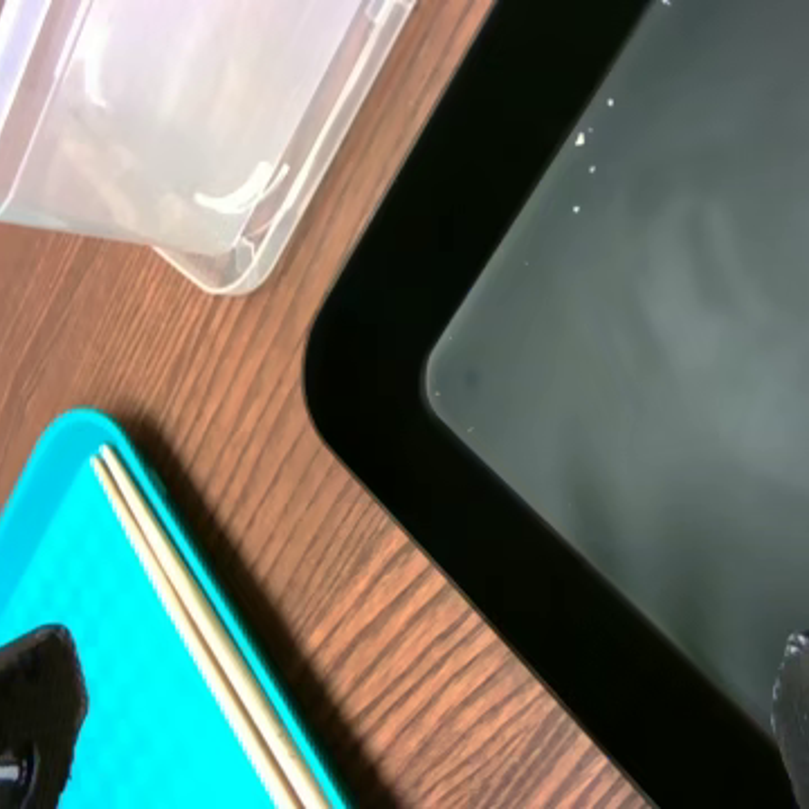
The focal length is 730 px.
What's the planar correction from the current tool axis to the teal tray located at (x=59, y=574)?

Left by 167 millimeters and down by 136 millimeters

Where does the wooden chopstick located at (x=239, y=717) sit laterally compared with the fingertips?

Left by 63 millimeters

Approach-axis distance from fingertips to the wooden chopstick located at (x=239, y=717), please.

106 millimeters

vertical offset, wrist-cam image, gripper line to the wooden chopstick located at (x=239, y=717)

Down by 127 millimeters

